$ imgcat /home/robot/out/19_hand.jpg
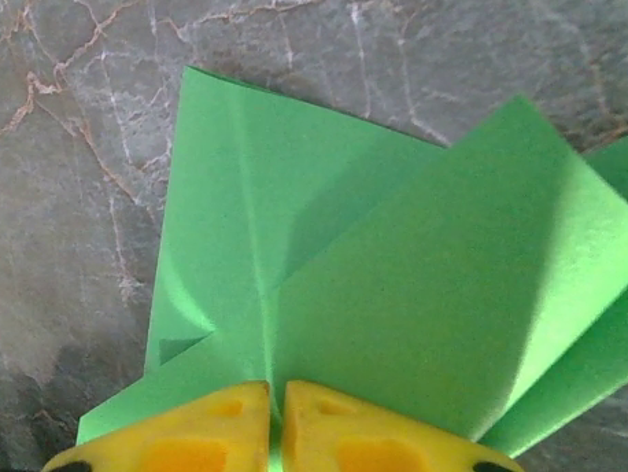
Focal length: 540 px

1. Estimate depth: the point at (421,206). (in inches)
2.7 inches
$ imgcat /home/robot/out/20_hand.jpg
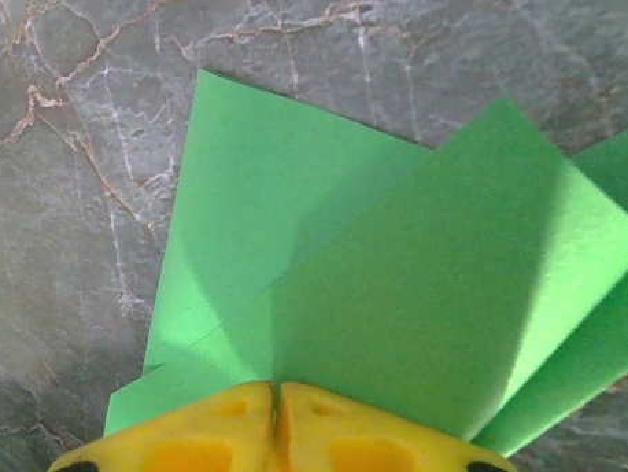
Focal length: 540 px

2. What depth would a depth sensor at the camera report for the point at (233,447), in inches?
2.7 inches
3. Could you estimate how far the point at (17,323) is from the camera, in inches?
5.7 inches
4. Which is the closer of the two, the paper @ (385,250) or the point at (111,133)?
the paper @ (385,250)
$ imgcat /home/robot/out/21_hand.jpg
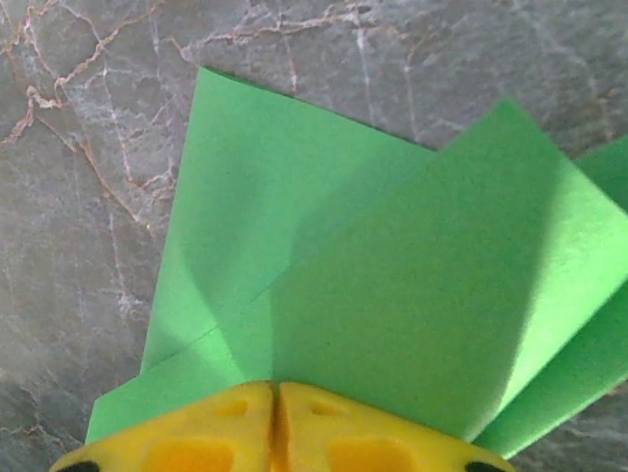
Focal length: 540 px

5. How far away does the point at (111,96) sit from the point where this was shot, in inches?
4.1 inches
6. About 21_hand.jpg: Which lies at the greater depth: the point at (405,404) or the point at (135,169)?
the point at (135,169)
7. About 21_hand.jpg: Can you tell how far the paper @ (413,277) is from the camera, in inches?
2.8 inches
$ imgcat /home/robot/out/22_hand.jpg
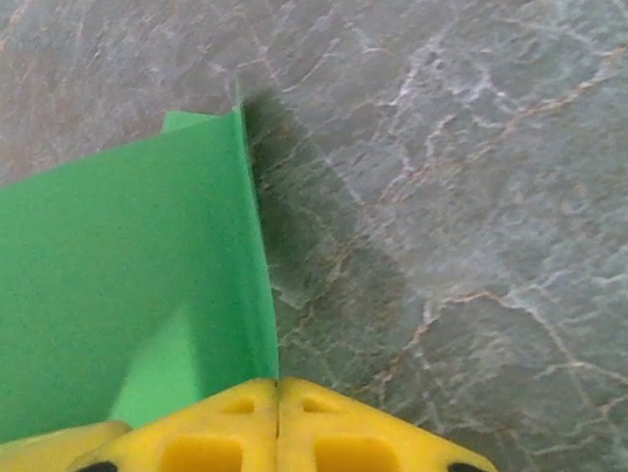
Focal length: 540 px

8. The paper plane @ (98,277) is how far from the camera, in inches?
4.4 inches
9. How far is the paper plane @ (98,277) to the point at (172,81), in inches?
2.7 inches
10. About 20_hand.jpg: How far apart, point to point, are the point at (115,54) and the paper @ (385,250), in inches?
2.7 inches
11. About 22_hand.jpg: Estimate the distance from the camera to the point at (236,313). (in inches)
4.9 inches
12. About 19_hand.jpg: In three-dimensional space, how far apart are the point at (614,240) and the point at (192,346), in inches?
2.9 inches
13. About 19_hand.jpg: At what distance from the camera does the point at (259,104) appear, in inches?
3.3 inches
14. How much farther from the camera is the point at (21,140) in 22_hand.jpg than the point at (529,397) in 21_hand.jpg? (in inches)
6.0 inches
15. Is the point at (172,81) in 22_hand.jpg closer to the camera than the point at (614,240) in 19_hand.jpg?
no
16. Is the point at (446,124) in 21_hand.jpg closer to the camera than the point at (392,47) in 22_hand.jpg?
yes
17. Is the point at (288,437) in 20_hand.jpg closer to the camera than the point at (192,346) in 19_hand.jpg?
yes
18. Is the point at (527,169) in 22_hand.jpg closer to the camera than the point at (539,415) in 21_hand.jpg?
no
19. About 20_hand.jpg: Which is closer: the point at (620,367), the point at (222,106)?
the point at (620,367)
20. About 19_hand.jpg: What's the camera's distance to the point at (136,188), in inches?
4.2 inches
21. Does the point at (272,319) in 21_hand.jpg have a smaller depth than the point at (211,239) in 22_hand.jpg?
yes
